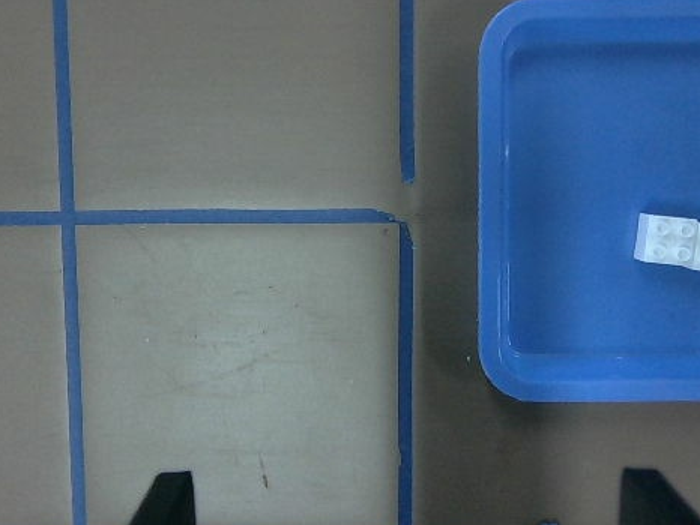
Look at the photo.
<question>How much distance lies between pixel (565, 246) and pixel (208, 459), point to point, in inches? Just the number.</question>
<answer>11.8</answer>
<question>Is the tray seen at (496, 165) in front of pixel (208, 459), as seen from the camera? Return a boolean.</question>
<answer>true</answer>
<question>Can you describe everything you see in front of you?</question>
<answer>I'm looking down at a grey-brown surface marked with lines of blue tape. On the right is a blue tray with a white studded toy brick in it, partly cut off by the edge of the view. Two dark gripper tips show along the bottom edge.</answer>
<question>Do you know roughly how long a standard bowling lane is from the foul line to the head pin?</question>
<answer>It is about 18.3 metres, or 60 feet, from the foul line to the head pin.</answer>
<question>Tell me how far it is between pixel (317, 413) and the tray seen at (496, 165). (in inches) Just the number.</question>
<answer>8.6</answer>
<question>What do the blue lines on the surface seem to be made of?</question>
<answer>They seem to be made of strips of adhesive tape.</answer>
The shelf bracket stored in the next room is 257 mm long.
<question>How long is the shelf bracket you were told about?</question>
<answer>257 mm</answer>
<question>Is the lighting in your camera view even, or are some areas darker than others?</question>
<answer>Uneven, with some darker areas</answer>
